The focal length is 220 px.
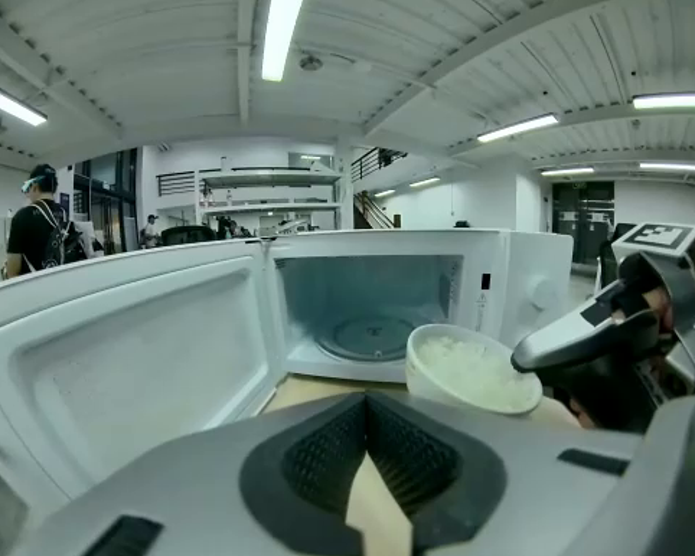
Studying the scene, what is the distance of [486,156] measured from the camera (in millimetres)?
3967

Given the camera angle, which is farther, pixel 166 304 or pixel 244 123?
pixel 244 123

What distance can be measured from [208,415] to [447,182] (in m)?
6.010

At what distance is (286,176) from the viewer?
2.782 metres

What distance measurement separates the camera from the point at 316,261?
545mm

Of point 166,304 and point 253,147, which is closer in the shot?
point 166,304

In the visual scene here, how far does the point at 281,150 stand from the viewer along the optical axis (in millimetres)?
4181

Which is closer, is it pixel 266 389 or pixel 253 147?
pixel 266 389

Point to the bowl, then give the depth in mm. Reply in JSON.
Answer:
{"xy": [467, 365], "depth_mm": 153}

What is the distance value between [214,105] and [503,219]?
5.658 meters

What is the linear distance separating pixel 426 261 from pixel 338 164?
129.84 inches

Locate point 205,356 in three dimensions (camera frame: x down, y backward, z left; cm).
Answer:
(8.8, -21.8, 16.3)

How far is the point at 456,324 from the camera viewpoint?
0.298 metres

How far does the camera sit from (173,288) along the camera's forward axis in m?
0.178

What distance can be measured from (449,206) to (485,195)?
94.1 cm

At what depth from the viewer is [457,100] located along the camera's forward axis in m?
2.243

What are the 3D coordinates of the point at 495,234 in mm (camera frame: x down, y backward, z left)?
(-59, -244, -191)

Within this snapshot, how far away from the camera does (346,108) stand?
277.8 cm
